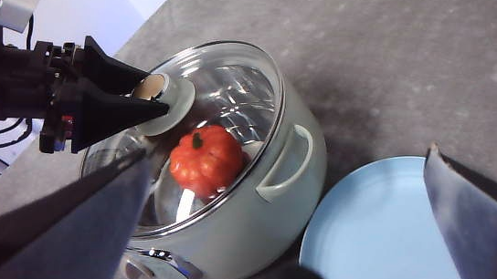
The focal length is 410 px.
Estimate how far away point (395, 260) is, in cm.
38.3
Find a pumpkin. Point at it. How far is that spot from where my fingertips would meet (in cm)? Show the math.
Where the fingertips would meet: at (287, 159), depth ~ 13.4 cm
Pumpkin: at (206, 160), depth ~ 43.0 cm
Forward = object depth - fingertip depth = 43.0 - 13.4 = 29.6 cm
Right of the fingertips ~ -8.5 cm
Down from the fingertips ~ 5.8 cm
Total distance = sqrt(forward**2 + right**2 + down**2) = sqrt(29.6**2 + (-8.5)**2 + 5.8**2) = 31.3 cm
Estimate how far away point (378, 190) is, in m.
0.432
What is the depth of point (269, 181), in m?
0.358
